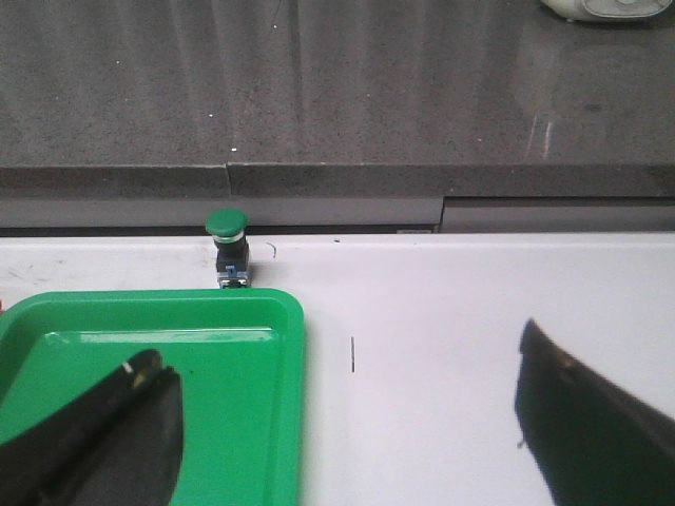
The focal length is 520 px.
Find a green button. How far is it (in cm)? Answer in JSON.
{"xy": [226, 221], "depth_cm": 47.9}
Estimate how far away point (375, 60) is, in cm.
73.8
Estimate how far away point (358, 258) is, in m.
0.55
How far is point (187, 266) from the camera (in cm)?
54.5
